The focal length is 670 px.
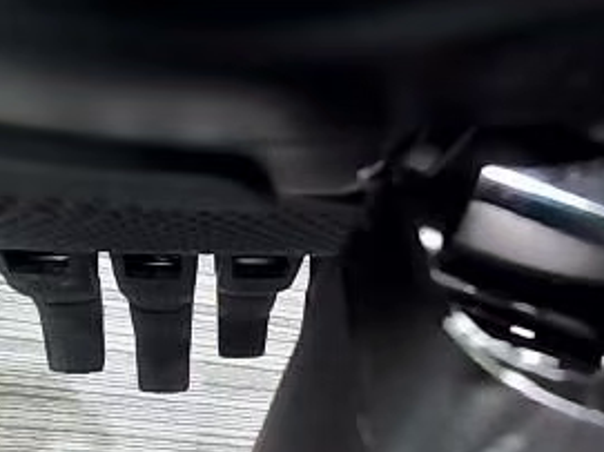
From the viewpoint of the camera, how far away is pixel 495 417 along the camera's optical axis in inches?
2.60

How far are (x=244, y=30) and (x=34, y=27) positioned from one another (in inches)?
0.65

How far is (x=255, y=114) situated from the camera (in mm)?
64

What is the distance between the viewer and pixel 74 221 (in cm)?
8.0

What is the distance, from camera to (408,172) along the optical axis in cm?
7.3

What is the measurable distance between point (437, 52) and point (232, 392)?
0.583m

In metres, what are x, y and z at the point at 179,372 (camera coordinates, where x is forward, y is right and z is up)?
(0.174, -0.033, -0.039)

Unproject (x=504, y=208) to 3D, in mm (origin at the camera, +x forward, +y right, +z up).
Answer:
(73, 21, 2)

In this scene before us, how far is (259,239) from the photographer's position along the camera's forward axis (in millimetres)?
83

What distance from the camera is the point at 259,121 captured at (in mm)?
64

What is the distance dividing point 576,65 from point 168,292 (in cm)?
9.0

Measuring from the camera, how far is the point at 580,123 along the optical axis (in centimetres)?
6.7

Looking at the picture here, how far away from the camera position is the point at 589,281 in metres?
0.075

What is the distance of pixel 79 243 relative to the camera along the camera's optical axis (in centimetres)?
8.8

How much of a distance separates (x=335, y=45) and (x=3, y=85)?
28 millimetres

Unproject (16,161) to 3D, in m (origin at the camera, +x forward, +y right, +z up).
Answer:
(0.065, -0.027, 0.006)

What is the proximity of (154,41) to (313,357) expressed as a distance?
44 mm
